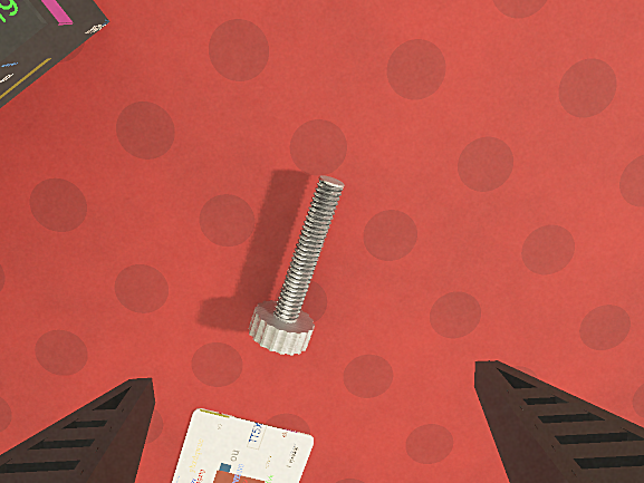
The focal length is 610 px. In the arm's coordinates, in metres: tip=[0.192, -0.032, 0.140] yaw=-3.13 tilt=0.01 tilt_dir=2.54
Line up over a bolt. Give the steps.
Bolt: at (286, 316)
Where the gripper would land: (301, 190)
Error right in the picture ≈ -0.008 m
Error up in the picture ≈ -0.044 m
Picture right, in the arm's axes = (cos(yaw), sin(yaw)) = (cos(-3.13), sin(-3.13)) = (-1.000, -0.012)
Picture up, in the arm's axes = (-sin(yaw), cos(yaw)) = (0.012, -1.000)
Move = error right × picture right + error up × picture up = -0.008 × (-1.000, -0.012) + (-0.044) × (0.012, -1.000) = (0.007, 0.044) m
Target = tip + move = (0.192, -0.032) + (0.007, 0.044) = (0.199, 0.012) m
Length of the move = √(0.007² + 0.044²) = 0.045 m
Lined up to begin with (within 0.02 m)? 0.045 ≥ 0.02, so no
